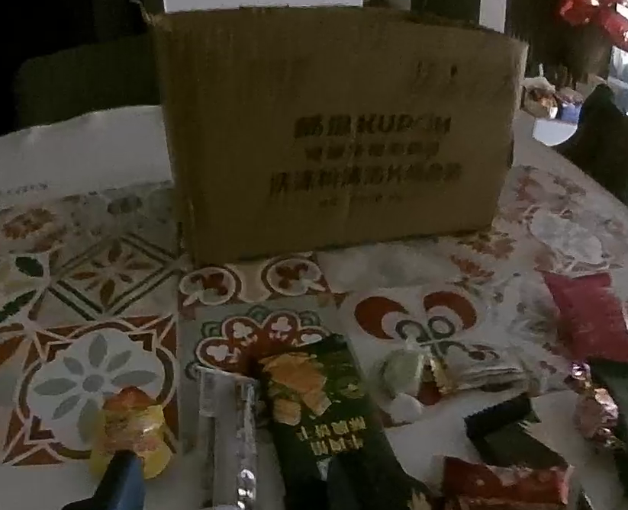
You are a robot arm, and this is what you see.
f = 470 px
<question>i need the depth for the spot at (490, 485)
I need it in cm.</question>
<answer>15.1 centimetres</answer>
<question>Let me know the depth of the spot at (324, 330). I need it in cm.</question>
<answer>24.8 centimetres</answer>
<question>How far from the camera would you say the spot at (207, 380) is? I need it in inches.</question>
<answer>7.9 inches</answer>
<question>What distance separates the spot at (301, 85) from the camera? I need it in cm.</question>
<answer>24.1 centimetres</answer>
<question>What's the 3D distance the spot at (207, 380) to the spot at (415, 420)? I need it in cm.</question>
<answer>9.7 centimetres</answer>
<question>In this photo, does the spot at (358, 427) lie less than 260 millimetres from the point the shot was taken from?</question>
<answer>yes</answer>
